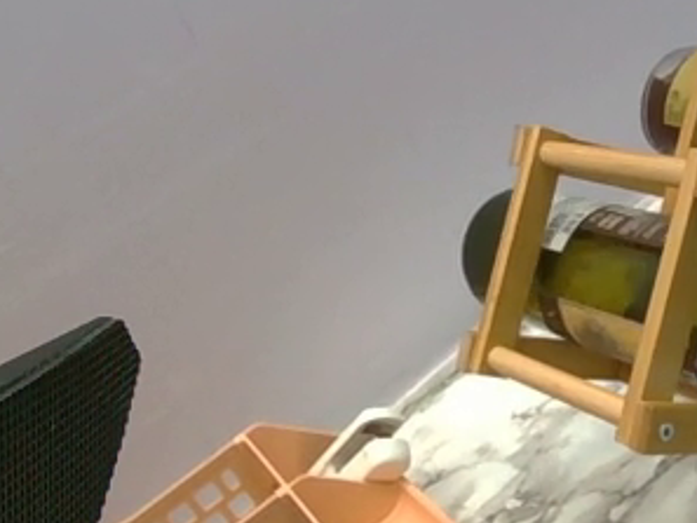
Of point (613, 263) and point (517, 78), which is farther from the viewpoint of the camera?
point (517, 78)

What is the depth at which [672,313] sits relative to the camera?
0.400m

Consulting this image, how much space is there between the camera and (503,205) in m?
0.548

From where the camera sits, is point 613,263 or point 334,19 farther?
point 334,19

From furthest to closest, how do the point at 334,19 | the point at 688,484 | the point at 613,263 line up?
the point at 334,19
the point at 688,484
the point at 613,263

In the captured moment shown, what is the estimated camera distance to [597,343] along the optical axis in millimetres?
484

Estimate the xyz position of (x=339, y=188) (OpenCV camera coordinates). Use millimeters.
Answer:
(-5, -53, 736)

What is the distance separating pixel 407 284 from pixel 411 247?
0.030m

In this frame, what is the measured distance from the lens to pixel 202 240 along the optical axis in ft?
2.292

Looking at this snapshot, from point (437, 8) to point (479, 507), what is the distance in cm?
35.5

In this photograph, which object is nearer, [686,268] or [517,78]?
[686,268]

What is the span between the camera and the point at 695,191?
0.393 m

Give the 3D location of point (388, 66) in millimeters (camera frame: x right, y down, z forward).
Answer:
(30, -141, 730)

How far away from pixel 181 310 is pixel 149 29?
7.40 inches

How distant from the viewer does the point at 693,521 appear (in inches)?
21.78

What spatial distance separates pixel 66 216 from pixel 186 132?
0.092 meters

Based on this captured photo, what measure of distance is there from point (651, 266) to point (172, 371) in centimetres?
37.2

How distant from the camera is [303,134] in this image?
713mm

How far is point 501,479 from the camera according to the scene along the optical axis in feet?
2.165

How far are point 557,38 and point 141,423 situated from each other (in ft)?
1.397

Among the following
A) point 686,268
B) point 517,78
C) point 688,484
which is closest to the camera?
point 686,268

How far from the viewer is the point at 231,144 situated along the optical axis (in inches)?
27.22

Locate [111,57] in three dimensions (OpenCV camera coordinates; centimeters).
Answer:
(-14.4, -12.7, 64.3)
